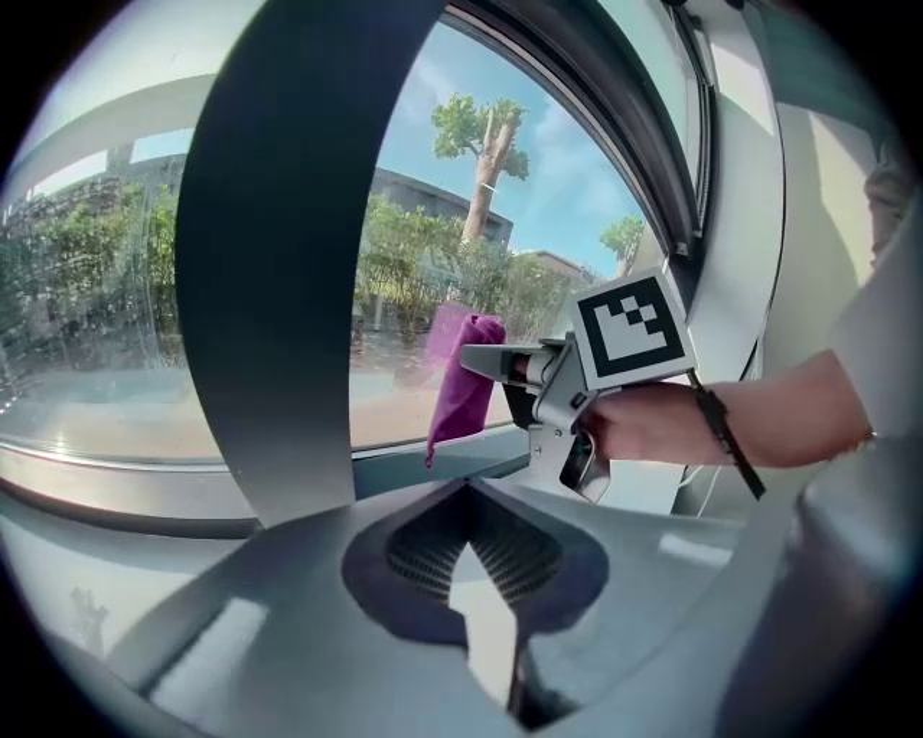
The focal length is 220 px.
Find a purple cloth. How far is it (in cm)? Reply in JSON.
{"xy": [459, 415], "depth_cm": 22.3}
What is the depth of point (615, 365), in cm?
10.5
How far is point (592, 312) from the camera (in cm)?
11.6
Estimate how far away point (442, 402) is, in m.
0.229
